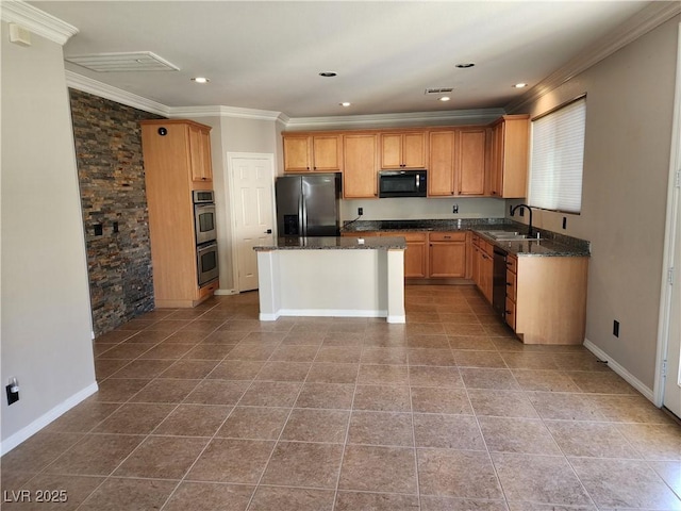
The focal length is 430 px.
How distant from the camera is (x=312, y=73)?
4.37 m

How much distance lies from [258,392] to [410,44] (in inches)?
118

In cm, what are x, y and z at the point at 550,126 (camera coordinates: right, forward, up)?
(240, 491, 148)

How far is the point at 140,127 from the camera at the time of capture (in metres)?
5.34

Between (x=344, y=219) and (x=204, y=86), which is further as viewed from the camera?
(x=344, y=219)

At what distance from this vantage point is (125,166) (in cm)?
502

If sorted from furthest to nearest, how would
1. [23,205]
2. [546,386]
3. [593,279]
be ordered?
[593,279] → [546,386] → [23,205]

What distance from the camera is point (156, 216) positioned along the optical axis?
5.53 m

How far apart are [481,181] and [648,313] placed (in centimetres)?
387

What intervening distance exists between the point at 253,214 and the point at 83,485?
14.9ft

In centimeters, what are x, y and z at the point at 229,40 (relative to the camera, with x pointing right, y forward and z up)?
(-86, 333, 166)

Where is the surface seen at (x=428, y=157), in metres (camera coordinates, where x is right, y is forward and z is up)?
(1.34, 6.56, 1.50)

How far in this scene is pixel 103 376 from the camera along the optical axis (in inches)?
139

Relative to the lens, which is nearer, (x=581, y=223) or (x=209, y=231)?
(x=581, y=223)

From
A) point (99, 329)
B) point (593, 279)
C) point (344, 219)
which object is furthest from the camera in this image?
point (344, 219)

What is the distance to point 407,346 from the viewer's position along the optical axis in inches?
160

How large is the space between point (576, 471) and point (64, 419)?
3.12m

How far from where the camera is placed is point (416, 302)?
221 inches

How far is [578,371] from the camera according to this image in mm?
3428

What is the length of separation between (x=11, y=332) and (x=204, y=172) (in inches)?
142

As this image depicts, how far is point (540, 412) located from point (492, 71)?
3.33m

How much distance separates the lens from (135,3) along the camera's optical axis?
8.71 ft
